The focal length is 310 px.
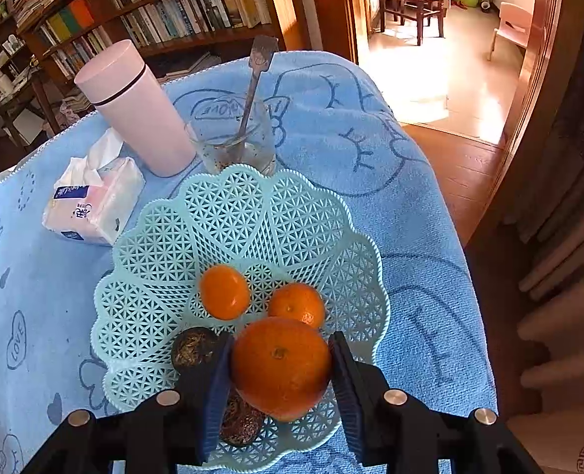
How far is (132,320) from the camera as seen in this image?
221 millimetres

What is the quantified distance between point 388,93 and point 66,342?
177.3 cm

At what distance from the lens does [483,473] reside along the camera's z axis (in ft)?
0.137

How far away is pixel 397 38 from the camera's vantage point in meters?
1.940

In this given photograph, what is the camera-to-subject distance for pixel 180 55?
126.2 centimetres

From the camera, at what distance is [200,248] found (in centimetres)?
25.6

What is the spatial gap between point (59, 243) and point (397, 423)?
1.362 feet

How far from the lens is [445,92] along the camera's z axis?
1.493m

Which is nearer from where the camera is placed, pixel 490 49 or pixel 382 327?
pixel 382 327

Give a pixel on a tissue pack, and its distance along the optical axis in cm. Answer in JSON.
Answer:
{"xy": [95, 210], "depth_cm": 26.3}

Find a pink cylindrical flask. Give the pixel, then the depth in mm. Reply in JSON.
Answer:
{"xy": [135, 110], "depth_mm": 242}

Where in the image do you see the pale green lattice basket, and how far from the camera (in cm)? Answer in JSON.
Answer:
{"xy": [163, 256], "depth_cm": 24.7}

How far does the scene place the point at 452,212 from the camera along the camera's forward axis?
1040 mm

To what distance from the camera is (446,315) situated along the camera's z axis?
0.600 ft

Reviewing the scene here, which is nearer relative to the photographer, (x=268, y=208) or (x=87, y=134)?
(x=268, y=208)

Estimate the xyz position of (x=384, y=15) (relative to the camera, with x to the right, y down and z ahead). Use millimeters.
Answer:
(765, -1826, 1930)

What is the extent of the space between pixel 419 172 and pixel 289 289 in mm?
152

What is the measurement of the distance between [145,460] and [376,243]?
216 mm

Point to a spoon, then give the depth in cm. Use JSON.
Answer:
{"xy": [241, 143], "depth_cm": 23.8}

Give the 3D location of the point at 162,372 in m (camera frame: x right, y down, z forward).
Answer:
(-0.102, 0.106, 0.208)

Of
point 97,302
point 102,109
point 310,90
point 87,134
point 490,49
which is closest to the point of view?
point 97,302
